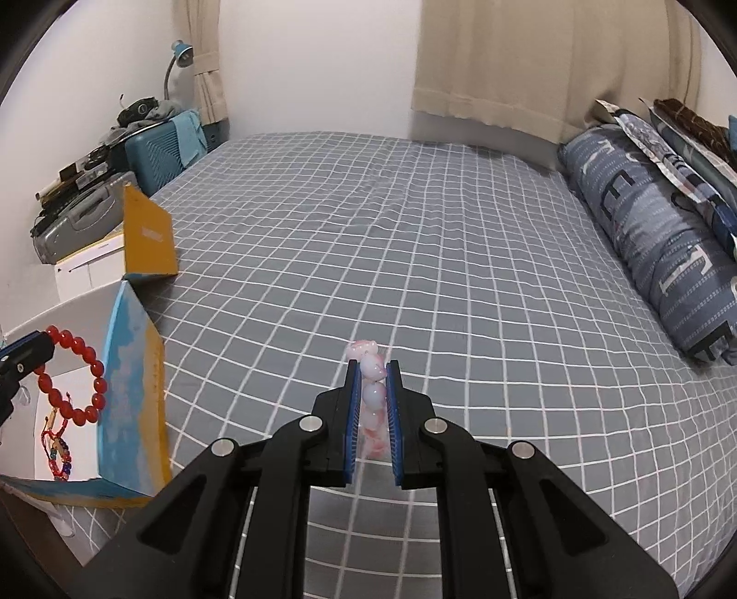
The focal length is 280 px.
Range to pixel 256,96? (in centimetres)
About 89.9 cm.
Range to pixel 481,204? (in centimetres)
About 69.2 cm.
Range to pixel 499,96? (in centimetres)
About 67.0 cm.
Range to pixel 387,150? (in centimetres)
About 88.6 cm.
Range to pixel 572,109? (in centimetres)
About 63.1 cm.
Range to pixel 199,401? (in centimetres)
About 26.5 cm.
